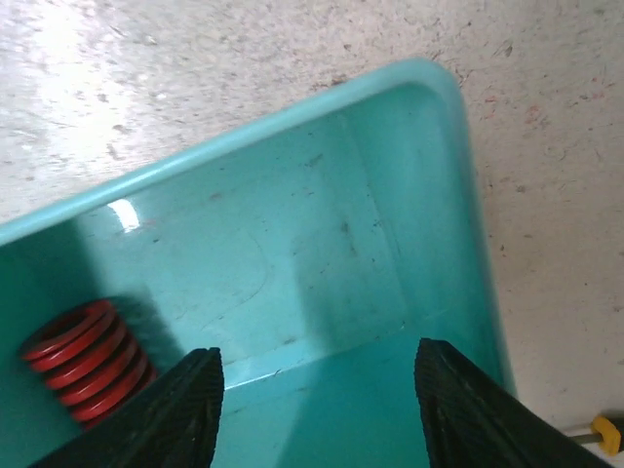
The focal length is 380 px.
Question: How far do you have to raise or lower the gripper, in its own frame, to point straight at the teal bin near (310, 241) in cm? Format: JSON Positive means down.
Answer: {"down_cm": -0.7}

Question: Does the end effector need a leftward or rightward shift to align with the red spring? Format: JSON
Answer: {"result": "left"}

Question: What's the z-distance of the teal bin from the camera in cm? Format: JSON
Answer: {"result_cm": 13.9}

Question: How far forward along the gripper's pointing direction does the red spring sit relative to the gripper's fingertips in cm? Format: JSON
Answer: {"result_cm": 2.5}

